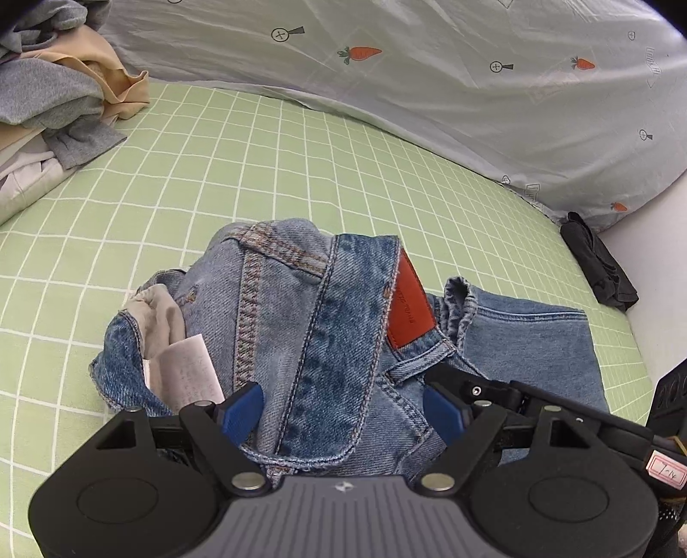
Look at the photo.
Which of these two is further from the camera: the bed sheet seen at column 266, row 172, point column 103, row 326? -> the bed sheet seen at column 266, row 172
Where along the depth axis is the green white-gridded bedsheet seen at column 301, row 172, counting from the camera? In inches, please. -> 13.7 in
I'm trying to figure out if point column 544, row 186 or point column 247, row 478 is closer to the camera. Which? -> point column 247, row 478
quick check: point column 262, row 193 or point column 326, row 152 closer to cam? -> point column 262, row 193
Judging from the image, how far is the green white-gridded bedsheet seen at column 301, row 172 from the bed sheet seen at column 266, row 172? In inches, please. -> 1.7 in
